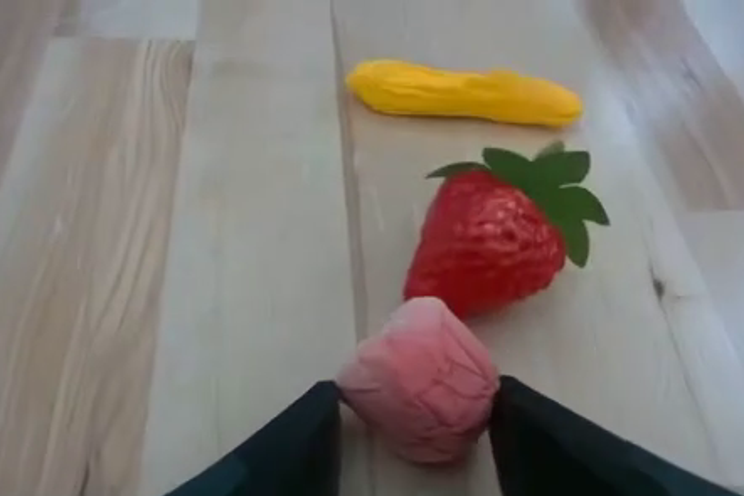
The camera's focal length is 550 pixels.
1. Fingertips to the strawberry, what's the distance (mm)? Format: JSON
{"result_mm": 38}
